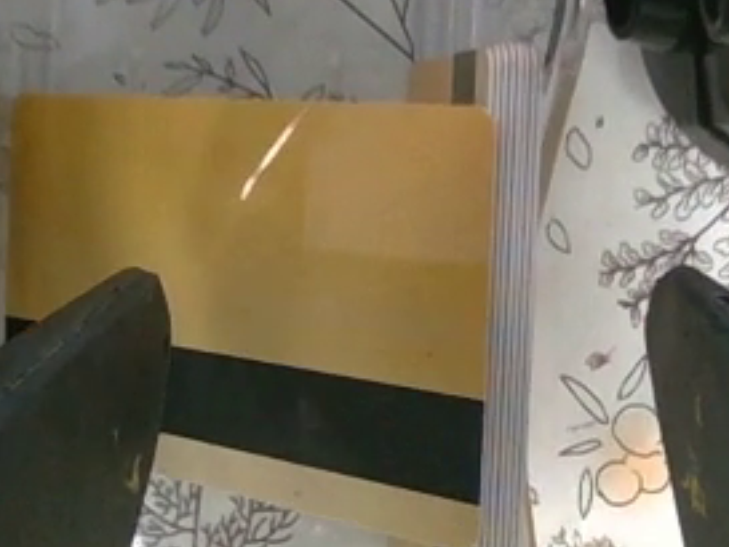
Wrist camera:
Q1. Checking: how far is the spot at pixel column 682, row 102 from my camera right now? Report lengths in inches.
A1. 6.7 in

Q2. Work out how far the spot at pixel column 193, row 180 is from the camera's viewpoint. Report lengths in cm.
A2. 15.2 cm

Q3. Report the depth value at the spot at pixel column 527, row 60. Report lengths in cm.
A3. 13.5 cm

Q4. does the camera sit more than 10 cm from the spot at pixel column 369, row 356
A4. Yes

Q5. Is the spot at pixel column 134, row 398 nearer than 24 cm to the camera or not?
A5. Yes

